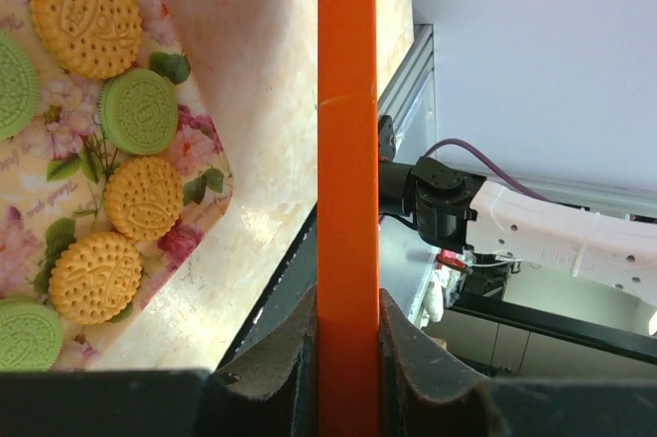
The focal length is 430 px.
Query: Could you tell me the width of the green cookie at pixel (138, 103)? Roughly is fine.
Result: about 4cm
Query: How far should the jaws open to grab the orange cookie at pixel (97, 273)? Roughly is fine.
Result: about 4cm
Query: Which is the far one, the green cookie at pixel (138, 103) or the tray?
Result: the green cookie
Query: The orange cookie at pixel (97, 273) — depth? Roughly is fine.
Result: about 21cm
